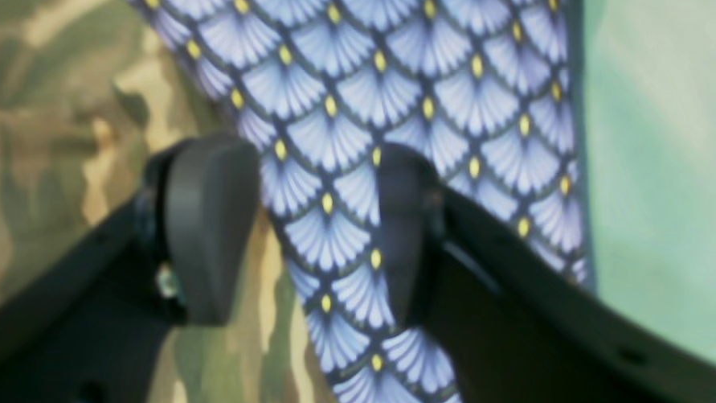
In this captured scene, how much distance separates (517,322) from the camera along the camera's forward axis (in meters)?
0.07

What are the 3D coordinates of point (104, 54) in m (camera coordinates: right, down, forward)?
(-0.103, -0.060, 0.168)

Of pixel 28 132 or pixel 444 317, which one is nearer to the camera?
pixel 444 317

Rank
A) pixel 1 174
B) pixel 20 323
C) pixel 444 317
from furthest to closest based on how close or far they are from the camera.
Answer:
pixel 1 174, pixel 444 317, pixel 20 323

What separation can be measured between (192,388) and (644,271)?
18.9cm

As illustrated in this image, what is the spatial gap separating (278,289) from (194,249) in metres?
0.09

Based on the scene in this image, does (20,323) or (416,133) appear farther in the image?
(416,133)

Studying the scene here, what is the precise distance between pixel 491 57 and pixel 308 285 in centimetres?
12.2

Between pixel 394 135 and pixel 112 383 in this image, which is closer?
pixel 112 383

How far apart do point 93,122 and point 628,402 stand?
0.18 m

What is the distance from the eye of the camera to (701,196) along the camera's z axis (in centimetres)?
20.6

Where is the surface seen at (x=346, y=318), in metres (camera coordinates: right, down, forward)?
(-0.005, 0.046, 0.173)

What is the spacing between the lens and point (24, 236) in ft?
0.51

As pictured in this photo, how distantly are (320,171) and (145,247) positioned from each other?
103mm

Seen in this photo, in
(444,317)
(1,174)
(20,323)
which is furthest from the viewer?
(1,174)

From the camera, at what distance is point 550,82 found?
19.8 centimetres

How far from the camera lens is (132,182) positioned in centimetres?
16.5

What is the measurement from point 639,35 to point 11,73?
0.27m

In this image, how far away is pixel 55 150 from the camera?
16.1cm

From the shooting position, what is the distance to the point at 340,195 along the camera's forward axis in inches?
7.03

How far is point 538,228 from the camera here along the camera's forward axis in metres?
0.19

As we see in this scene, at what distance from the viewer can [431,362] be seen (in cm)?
17.7

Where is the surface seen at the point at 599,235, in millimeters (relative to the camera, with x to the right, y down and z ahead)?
(99, 14, 195)
